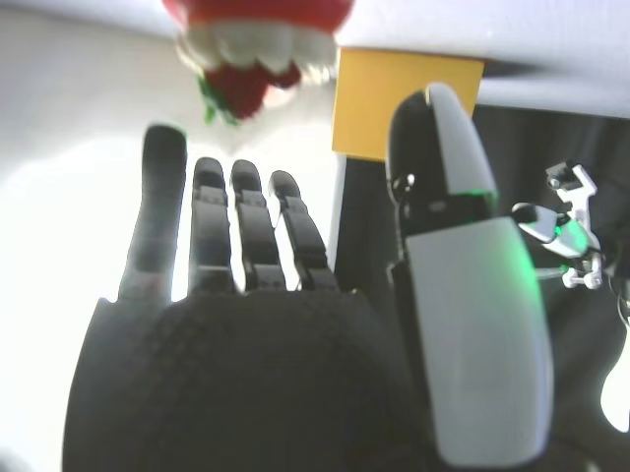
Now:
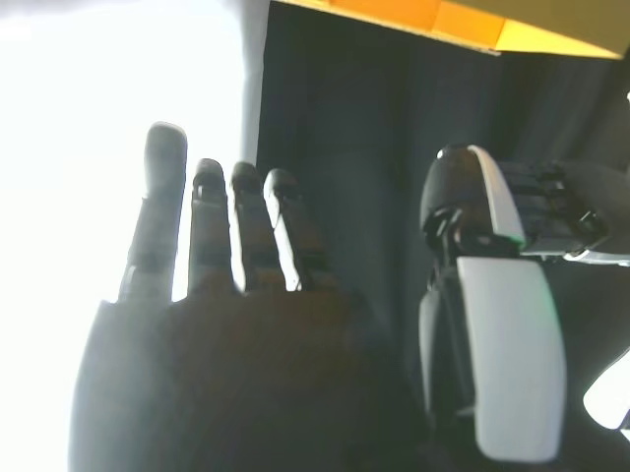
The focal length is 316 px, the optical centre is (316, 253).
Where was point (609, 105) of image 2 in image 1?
[605, 166]
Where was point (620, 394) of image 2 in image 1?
[622, 392]
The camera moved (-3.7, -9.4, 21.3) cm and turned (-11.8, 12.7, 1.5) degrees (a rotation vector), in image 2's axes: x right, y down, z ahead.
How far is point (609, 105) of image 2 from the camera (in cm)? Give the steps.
Same point in image 1: (605, 166)
Lens distortion: too large to triangulate
Estimated depth ≈ 52.0 cm
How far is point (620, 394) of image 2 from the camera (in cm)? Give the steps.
Same point in image 1: (622, 392)
Lens distortion: too large to triangulate
Estimated depth ≈ 41.2 cm
